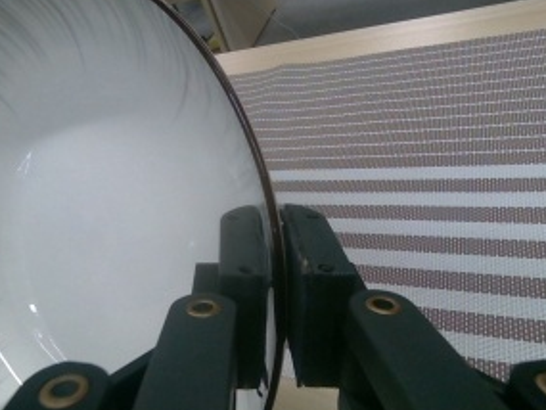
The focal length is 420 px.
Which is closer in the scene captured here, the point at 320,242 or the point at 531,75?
the point at 320,242

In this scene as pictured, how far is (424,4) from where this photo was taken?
185.2cm

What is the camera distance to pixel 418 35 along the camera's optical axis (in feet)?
1.292

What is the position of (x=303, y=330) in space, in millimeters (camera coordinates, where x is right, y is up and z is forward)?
(5, -23, 76)

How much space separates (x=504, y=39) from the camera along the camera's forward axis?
35.3 centimetres

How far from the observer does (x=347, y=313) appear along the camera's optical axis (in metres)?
0.071

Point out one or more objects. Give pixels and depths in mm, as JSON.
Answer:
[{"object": "bowl", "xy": [75, 198], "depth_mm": 163}, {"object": "placemat", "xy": [449, 169], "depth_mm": 277}]

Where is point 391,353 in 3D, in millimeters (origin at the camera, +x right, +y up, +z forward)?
(16, -20, 59)

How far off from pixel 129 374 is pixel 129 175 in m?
0.106

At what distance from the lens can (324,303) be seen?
0.075m

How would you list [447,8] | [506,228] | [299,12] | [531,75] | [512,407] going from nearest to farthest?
[512,407] → [506,228] → [531,75] → [447,8] → [299,12]

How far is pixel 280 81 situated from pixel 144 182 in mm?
287

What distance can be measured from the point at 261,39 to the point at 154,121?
2135 mm

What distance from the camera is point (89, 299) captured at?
0.548ft

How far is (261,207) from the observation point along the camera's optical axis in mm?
107

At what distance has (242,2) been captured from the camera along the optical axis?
1979 mm

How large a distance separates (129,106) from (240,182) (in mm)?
53

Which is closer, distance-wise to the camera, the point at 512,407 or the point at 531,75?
the point at 512,407
